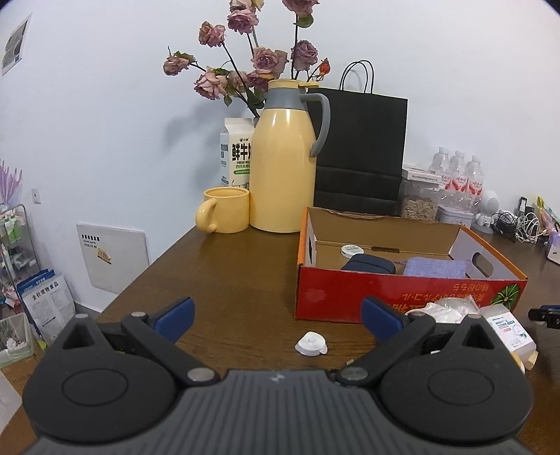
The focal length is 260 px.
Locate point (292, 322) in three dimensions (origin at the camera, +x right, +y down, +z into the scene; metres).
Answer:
(0.016, 0.099, 0.283)

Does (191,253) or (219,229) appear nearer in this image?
(191,253)

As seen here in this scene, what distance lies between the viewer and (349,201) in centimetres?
63.2

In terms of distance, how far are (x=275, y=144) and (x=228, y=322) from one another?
1.100 feet

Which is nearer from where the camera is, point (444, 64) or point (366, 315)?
point (366, 315)

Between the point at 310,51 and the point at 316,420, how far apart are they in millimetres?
604

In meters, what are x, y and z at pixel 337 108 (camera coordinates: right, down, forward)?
(0.144, -0.305, 0.571)

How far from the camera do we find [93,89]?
2.340 ft

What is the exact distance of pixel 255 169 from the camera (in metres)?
0.51

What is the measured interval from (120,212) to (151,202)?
0.554ft

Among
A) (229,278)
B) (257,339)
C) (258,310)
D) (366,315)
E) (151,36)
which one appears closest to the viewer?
(366,315)

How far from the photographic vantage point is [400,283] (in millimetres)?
248

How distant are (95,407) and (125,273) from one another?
112.4 centimetres

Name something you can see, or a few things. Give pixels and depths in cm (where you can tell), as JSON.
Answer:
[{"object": "purple cloth", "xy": [434, 268], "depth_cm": 33.1}, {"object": "yellow jug", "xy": [285, 165], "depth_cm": 48.3}, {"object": "small white lid", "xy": [352, 250]}, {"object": "navy pouch", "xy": [369, 263], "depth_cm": 35.3}, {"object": "white wipes pack", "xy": [508, 327]}]

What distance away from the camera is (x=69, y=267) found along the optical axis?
1.06 m

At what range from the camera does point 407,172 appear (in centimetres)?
54.5

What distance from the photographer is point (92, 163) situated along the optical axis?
826mm

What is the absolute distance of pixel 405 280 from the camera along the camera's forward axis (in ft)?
0.81
